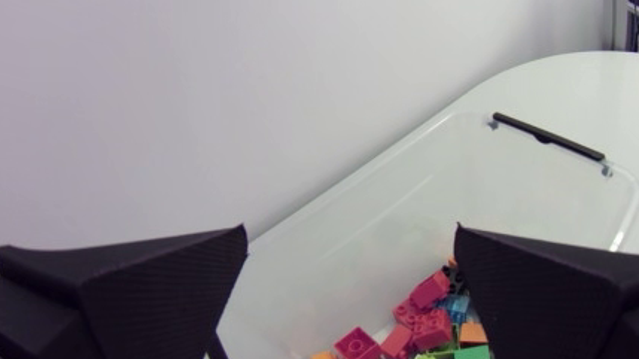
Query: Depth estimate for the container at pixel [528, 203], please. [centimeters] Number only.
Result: 26.3
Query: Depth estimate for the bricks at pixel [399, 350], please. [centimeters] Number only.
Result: 27.8
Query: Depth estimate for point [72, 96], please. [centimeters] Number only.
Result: 31.5
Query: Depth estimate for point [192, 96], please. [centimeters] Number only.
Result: 39.8
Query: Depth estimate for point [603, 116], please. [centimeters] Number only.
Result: 43.2
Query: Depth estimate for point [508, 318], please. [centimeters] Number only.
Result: 7.4
